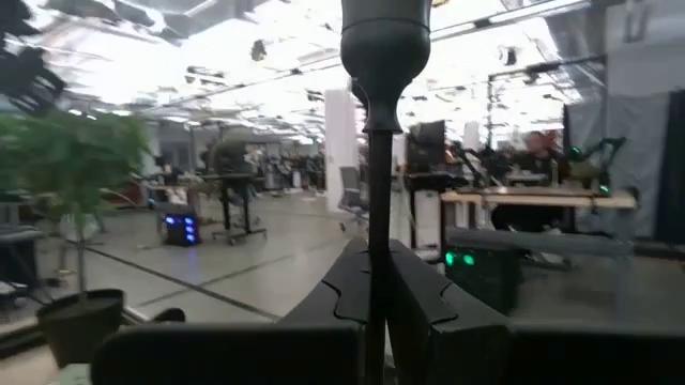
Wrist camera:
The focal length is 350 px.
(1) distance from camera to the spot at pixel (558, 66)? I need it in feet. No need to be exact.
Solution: In this image, the depth of the spot at pixel (558, 66) is roughly 10ft.
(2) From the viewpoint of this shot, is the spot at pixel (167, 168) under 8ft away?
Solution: No
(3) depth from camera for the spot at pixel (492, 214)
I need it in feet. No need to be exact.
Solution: The spot at pixel (492, 214) has a depth from the camera of 10ft.
